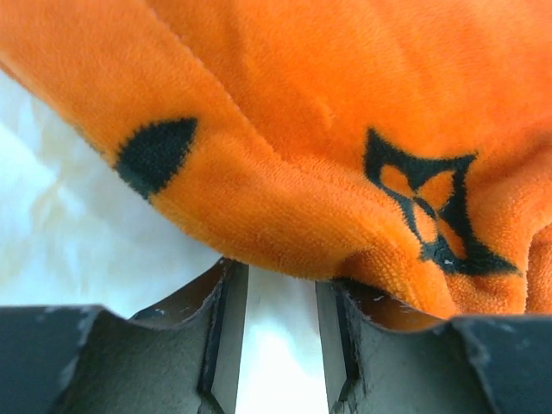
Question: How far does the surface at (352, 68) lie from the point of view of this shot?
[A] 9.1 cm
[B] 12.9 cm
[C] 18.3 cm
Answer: B

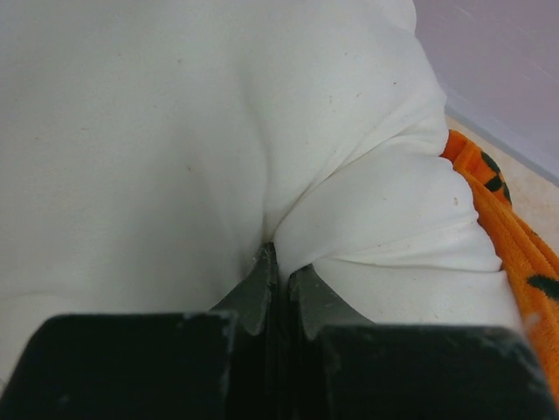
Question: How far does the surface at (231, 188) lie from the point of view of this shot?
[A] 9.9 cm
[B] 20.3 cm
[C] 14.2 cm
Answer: C

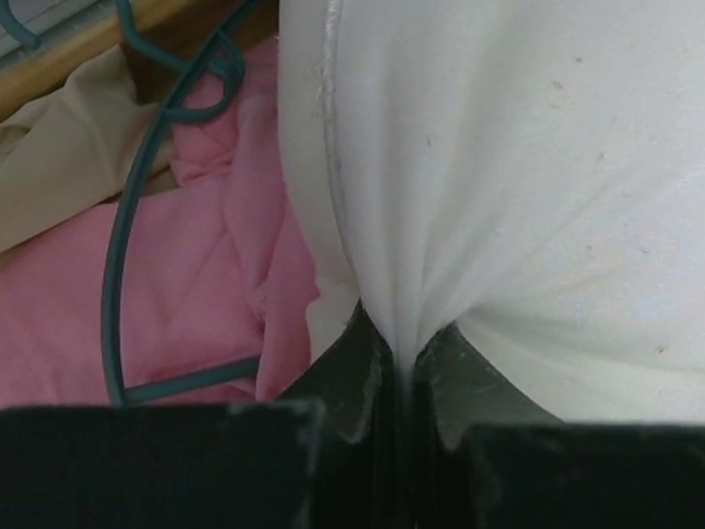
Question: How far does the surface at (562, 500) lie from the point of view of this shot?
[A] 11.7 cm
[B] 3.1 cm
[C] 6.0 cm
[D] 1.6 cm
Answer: B

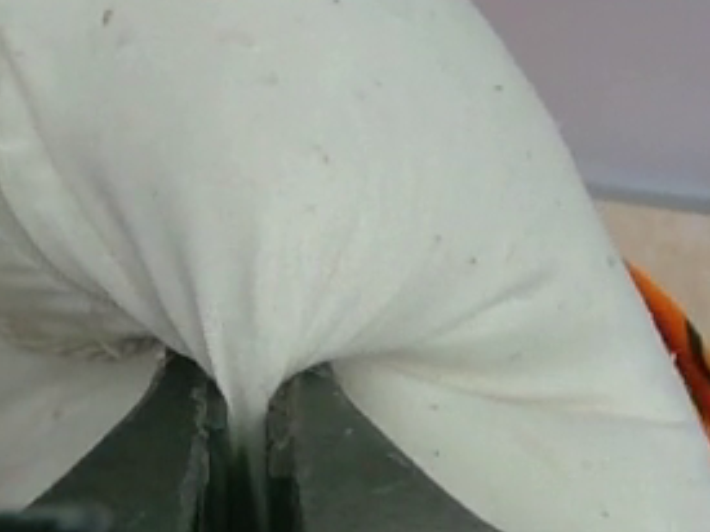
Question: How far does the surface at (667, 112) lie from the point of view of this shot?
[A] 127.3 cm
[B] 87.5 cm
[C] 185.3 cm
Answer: B

